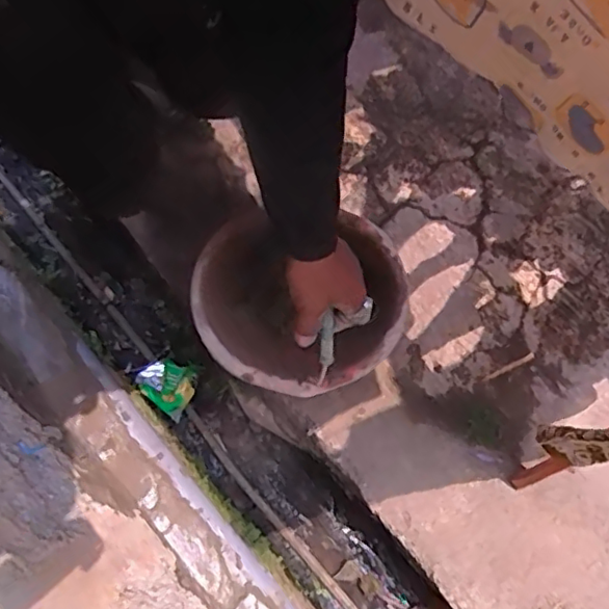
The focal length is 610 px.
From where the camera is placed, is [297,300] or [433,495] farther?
[433,495]

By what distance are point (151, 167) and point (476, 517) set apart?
35.61 inches

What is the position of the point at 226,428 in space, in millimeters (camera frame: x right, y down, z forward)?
(-173, 274, 1351)

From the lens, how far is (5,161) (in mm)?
1513

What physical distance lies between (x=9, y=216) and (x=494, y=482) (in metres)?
1.226

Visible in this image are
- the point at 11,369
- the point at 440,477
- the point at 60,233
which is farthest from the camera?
the point at 60,233

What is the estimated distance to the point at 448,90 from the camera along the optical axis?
4.245 ft

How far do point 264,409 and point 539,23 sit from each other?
98.1 centimetres

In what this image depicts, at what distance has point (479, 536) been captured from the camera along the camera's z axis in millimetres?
1135

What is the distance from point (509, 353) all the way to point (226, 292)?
595 millimetres

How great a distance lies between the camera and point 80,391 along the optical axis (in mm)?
1111

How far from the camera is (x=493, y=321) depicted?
1206mm

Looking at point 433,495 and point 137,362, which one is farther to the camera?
point 137,362

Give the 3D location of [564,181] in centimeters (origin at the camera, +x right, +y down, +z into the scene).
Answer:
(52.4, -24.8, 123.1)

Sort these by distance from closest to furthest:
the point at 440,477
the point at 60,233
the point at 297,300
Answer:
the point at 297,300, the point at 440,477, the point at 60,233

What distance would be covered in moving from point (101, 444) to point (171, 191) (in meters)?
0.484

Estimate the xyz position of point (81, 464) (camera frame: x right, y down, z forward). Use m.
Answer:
(-0.359, 0.257, 0.987)

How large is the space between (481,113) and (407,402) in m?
0.617

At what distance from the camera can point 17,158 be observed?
153.1 centimetres

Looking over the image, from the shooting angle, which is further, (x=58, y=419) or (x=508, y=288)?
(x=508, y=288)

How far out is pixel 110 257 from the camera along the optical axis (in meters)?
1.486

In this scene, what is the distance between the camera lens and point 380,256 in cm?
84.5

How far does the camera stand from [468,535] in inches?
44.67
